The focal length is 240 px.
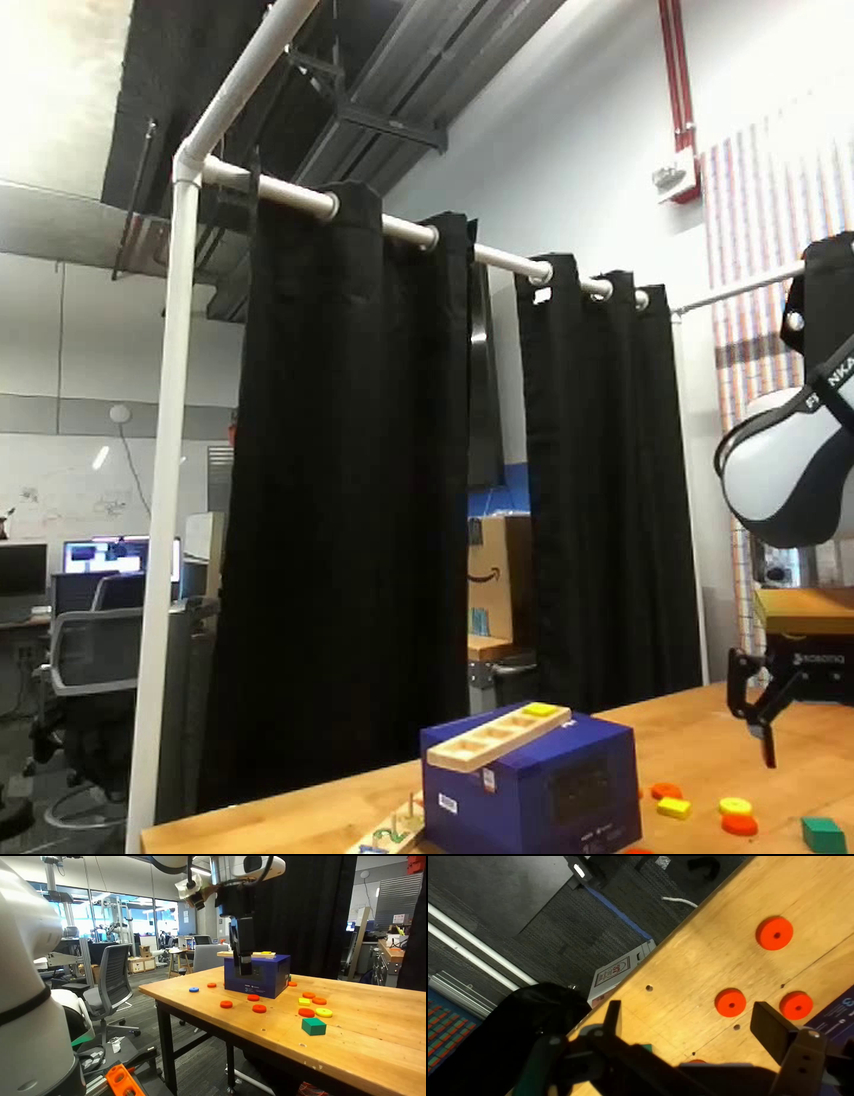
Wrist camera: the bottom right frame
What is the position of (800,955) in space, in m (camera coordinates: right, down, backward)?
(0.185, -0.026, -0.285)

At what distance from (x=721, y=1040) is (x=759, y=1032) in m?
0.193

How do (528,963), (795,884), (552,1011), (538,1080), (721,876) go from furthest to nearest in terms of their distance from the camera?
1. (528,963)
2. (552,1011)
3. (721,876)
4. (795,884)
5. (538,1080)

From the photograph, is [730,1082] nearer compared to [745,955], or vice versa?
[730,1082]

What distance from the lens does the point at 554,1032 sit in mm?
1006

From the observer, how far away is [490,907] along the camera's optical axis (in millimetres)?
393

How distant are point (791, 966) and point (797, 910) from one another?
65 mm

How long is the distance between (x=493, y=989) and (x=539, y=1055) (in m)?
1.357

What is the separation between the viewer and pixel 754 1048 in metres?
0.340

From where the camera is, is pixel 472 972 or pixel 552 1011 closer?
pixel 552 1011

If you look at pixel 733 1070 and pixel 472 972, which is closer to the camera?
pixel 733 1070

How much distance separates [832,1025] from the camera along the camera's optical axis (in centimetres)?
29.6

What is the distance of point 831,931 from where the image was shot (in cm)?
27.4

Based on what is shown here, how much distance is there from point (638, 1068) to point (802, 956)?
0.280 m

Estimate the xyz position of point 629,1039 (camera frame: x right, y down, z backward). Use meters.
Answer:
(-0.018, 0.084, -0.330)

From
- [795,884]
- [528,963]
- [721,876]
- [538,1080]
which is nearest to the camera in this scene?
[538,1080]

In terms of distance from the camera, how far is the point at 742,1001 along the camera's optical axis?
298mm

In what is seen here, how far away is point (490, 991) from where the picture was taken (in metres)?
1.254

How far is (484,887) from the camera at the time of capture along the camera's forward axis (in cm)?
38.1

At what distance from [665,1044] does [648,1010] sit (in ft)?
0.199

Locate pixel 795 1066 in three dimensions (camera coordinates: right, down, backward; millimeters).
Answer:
(54, 32, -87)

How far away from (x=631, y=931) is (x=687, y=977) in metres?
0.887

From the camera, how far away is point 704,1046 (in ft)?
1.106
